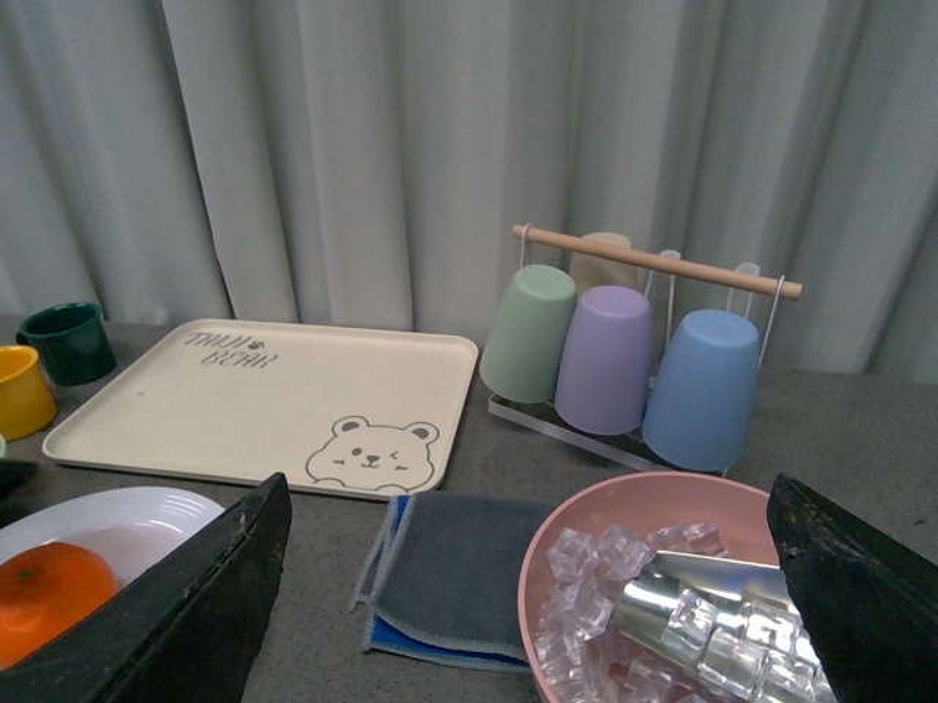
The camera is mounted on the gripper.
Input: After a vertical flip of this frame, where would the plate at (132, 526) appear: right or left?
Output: Left
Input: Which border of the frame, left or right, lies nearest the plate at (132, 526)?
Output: Left
